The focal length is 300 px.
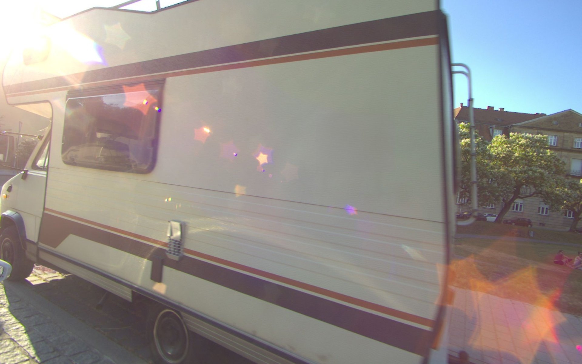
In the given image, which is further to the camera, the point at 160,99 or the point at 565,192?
the point at 565,192

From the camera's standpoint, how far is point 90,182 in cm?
250

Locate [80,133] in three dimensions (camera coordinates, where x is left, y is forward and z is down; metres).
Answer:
(1.98, 2.80, -0.51)

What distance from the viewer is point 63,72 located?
2.79 m

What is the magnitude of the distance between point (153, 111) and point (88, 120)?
941 mm

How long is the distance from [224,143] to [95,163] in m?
1.33

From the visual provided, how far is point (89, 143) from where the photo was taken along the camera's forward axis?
2736mm

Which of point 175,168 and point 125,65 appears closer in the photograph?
point 175,168

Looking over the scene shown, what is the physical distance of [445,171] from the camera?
1.15 meters

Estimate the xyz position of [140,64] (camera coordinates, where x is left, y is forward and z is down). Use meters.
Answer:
(1.11, 2.19, -0.88)

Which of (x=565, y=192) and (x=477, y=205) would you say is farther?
(x=565, y=192)

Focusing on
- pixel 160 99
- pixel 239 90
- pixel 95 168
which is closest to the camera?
pixel 239 90

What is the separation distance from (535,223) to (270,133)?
69.2 m

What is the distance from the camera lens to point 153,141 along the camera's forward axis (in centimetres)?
221

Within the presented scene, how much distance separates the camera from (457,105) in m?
1.23

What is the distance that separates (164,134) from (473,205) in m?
2.71

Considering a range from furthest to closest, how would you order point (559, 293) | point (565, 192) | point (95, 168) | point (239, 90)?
1. point (565, 192)
2. point (559, 293)
3. point (95, 168)
4. point (239, 90)

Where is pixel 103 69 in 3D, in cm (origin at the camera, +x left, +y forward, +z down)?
(153, 243, -94)

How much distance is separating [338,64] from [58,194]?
286 cm

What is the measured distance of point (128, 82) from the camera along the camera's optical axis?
90.1 inches

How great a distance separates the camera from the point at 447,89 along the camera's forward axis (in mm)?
1153

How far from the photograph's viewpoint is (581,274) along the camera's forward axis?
44.9 ft

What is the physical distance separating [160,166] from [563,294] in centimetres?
672
